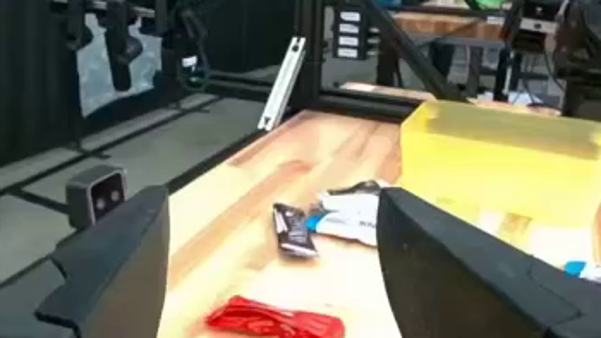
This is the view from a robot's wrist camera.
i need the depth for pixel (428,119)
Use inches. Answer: 25.7 inches, roughly.
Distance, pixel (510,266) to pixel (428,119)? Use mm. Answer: roughly 589 millimetres
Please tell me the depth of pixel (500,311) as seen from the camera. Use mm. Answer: The depth is 74 millimetres.
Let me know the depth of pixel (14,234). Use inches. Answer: Pixel (14,234) sits about 83.9 inches away.
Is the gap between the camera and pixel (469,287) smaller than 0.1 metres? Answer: yes
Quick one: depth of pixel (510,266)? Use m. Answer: Maybe 0.079 metres.
